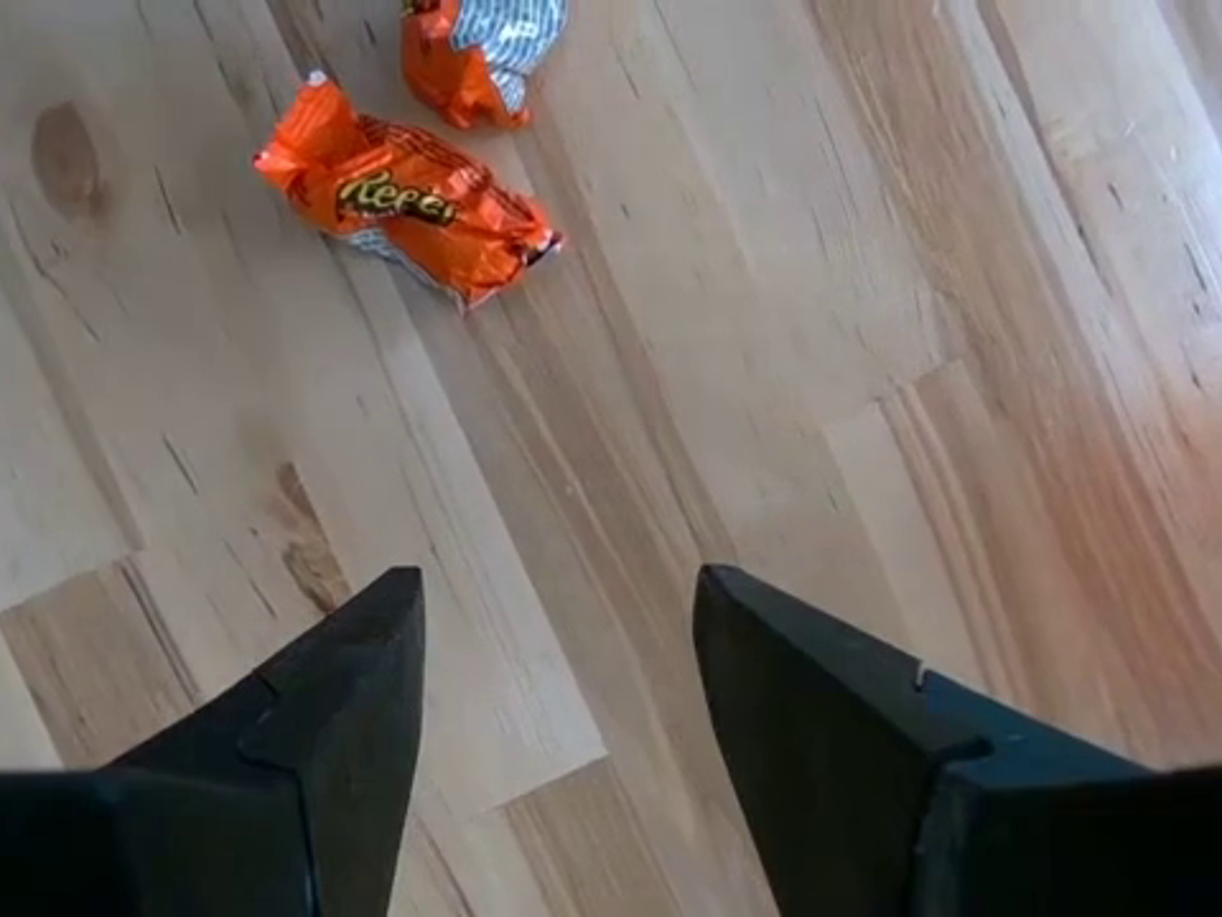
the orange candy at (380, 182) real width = 3.2 centimeters.
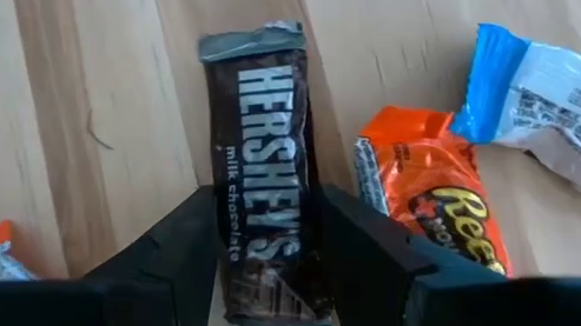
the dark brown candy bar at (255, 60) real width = 2.6 centimeters.
